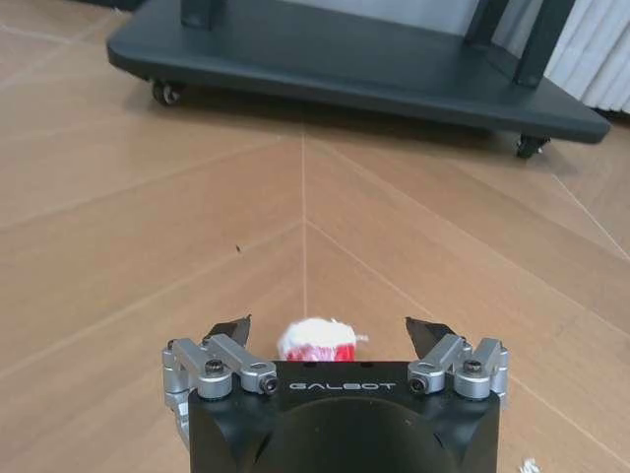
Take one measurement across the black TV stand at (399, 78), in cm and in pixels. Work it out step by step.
True size: about 60.6 cm
Opposite edges: (144, 78), (545, 78)
Apparent size = 545 - 144 = 401 px
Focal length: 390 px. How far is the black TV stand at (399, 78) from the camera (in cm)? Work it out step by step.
Distance = focal length * true size / apparent size = 390 * 60.6 / 401 = 58.9 cm
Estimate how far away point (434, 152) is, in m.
0.578
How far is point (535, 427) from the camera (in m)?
0.282
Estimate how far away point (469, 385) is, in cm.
12.2
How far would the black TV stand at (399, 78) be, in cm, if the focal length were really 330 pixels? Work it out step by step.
Distance = focal length * true size / apparent size = 330 * 60.6 / 401 = 49.9 cm
